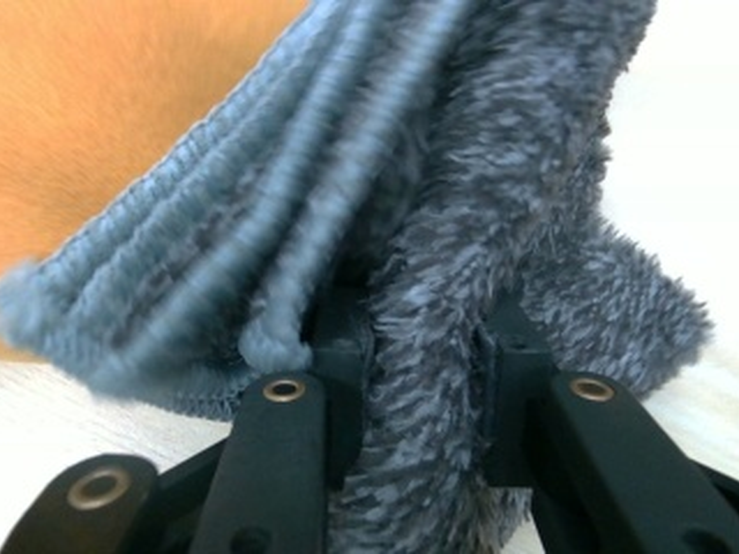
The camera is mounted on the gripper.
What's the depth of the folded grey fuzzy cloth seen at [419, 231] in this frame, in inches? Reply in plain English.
The distance from the camera to the folded grey fuzzy cloth seen at [419, 231] is 3.3 inches.
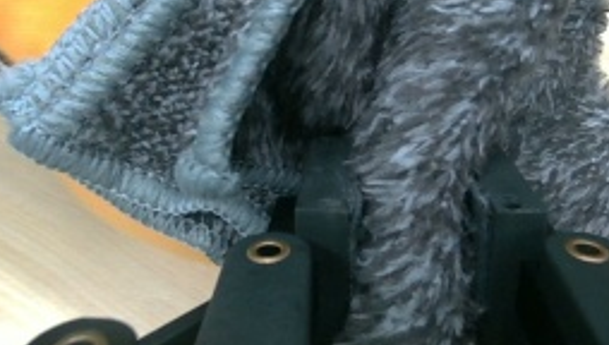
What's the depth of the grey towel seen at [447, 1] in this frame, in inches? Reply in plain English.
The distance from the camera to the grey towel seen at [447, 1] is 3.2 inches.
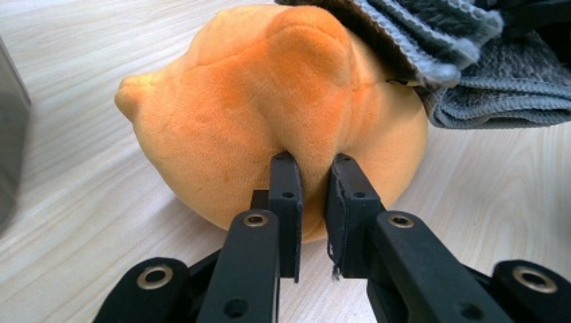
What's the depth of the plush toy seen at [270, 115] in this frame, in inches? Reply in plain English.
The distance from the camera to the plush toy seen at [270, 115] is 3.8 inches.
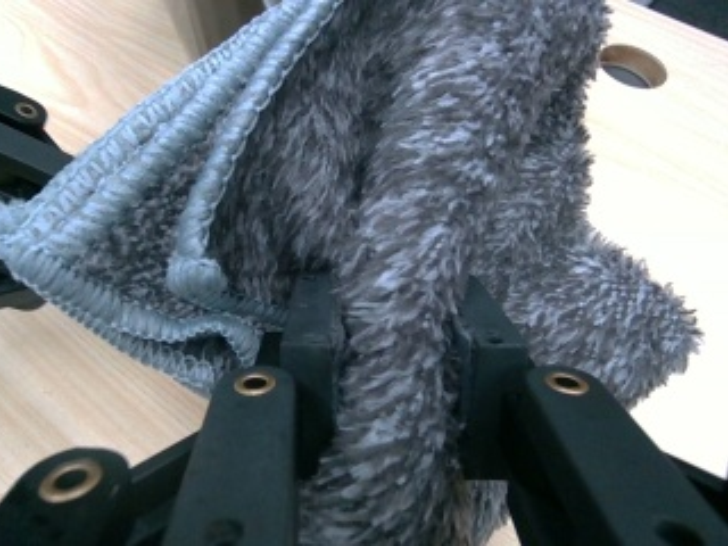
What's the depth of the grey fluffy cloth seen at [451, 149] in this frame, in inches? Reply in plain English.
The distance from the camera to the grey fluffy cloth seen at [451, 149] is 3.5 inches.
